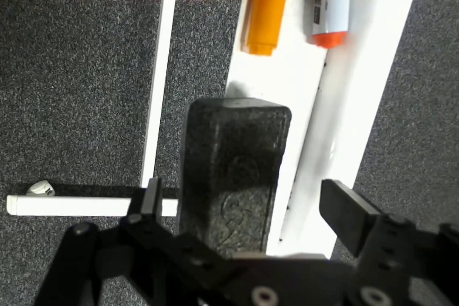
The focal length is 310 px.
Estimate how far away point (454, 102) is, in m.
1.183
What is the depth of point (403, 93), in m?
1.114
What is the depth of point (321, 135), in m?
0.201
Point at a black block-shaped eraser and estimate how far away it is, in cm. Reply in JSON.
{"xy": [236, 148], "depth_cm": 15.1}
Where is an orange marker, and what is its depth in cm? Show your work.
Location: (265, 25)
Endpoints: (248, 25), (280, 28)
Size in pixels = sqrt((280 - 248)**2 + (28 - 25)**2) = 32 px
Physical size ~ 1.8 cm
Distance from the camera = focal length * physical size / size in pixels = 310 * 1.8 / 32 = 17.4 cm
